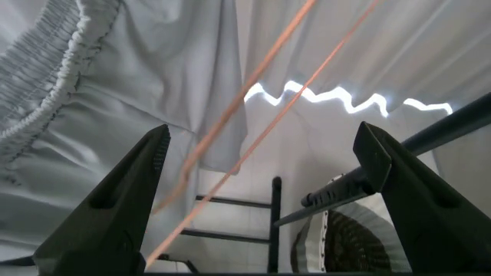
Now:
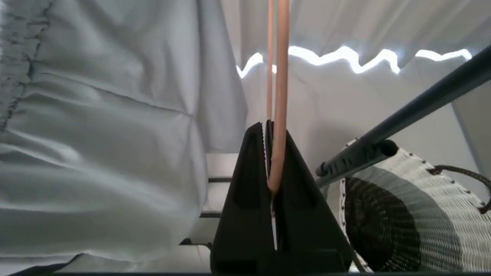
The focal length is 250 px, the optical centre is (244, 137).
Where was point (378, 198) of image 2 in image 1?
[358, 235]
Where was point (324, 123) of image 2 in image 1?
[313, 156]
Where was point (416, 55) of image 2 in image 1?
[404, 103]
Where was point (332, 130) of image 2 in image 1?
[321, 164]
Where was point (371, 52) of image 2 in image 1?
[364, 95]
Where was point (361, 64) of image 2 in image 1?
[354, 105]
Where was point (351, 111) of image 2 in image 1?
[340, 148]
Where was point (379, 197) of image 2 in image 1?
[359, 234]
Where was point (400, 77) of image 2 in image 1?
[387, 120]
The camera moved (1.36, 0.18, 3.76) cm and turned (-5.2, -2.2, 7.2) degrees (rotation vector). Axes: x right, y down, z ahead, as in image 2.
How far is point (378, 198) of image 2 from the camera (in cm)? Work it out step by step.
Match in image 1: (358, 235)
Lens distortion: small
Without the rotation = (358, 235) rotated by (5.2, 2.2, -7.2) degrees = (376, 196)
Shift in x = 376 - 378 = -2 px, too small to triangulate
Depth by eye: about 93.0 cm
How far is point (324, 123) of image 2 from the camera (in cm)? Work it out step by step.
Match in image 1: (313, 156)
Lens distortion: small
Without the rotation = (313, 156) rotated by (5.2, 2.2, -7.2) degrees = (324, 124)
Shift in y = 124 - 123 = 1 px, too small to triangulate
Depth by eye: about 120.5 cm
